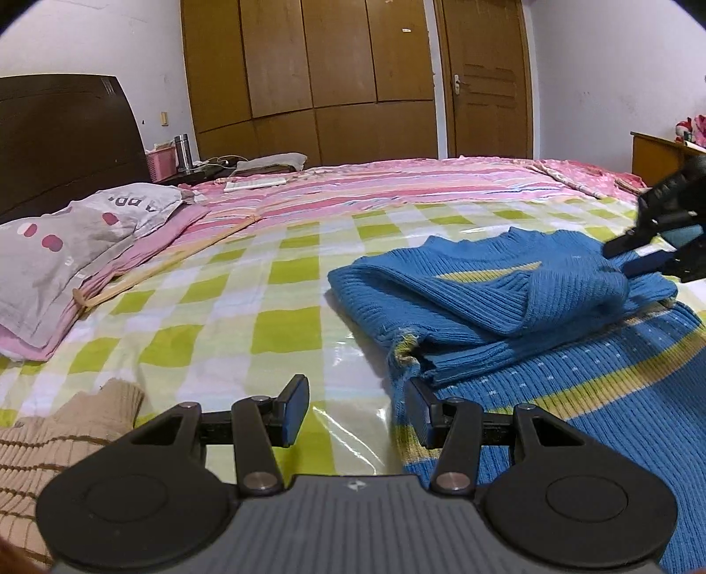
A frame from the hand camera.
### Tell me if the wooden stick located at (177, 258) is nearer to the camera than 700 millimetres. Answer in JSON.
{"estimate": true}

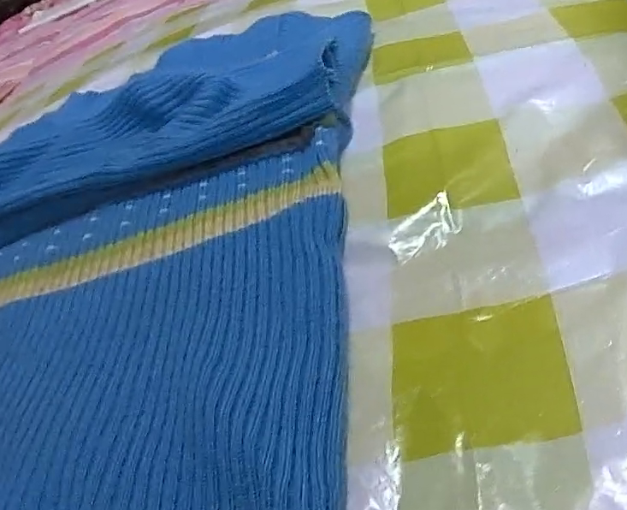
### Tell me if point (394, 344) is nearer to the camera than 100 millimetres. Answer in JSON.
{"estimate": false}

